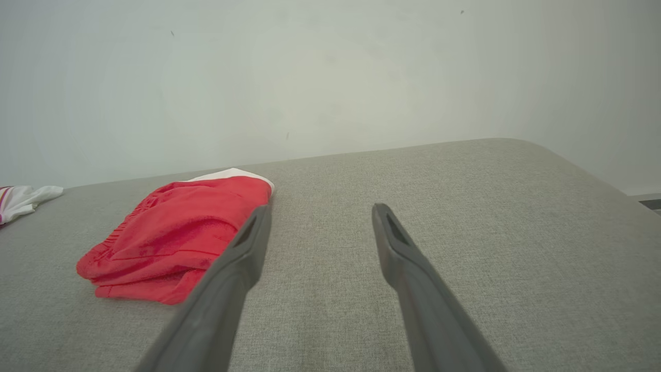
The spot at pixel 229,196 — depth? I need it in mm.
256 mm.
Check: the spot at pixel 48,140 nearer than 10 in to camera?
No.
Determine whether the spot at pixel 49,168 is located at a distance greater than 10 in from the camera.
Yes.
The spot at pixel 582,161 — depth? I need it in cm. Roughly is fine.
61 cm.
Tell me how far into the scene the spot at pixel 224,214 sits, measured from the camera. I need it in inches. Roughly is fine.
9 in.
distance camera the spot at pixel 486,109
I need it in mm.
559 mm.
